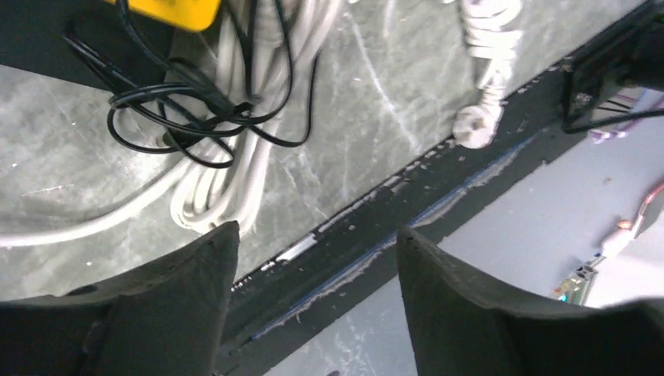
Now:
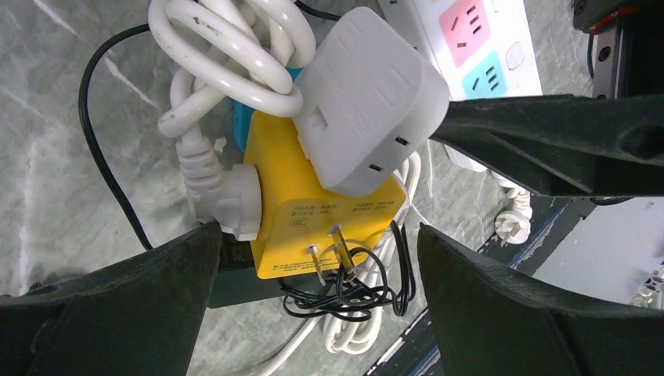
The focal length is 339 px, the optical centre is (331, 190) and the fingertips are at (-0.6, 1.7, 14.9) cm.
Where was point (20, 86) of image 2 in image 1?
out of view
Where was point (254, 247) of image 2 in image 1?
out of view
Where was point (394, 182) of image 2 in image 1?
out of view
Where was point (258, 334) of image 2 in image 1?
[95, 142]
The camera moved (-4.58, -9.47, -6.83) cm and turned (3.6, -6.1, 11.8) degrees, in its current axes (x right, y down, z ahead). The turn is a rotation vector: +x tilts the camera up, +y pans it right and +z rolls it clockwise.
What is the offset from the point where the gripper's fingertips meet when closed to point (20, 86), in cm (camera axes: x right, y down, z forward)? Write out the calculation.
Same point in image 1: out of view, so can't triangulate
Estimated depth ≈ 13.9 cm
Right of the camera ≈ -12.9 cm
Down from the camera ≈ -4.3 cm
Offset = (right, down, depth) − fingertips = (-12.9, -4.3, 13.9) − (-0.6, 1.7, 14.9) = (-12.3, -6.0, -1.0) cm
Is that point where the fingertips would close? no
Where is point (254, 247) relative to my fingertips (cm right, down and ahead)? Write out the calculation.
Same point in image 1: out of view, so can't triangulate
Estimated depth ≈ 15.0 cm
Right of the camera = (x − centre x) × depth / focal length = (254 − 331) × 15.0 / 339 = -3.4 cm
Down from the camera = (y − centre y) × depth / focal length = (247 − 190) × 15.0 / 339 = 2.5 cm
Offset = (right, down, depth) − fingertips = (-3.4, 2.5, 15.0) − (-0.6, 1.7, 14.9) = (-2.8, 0.8, 0.1) cm
Is that point where the fingertips would close? maybe
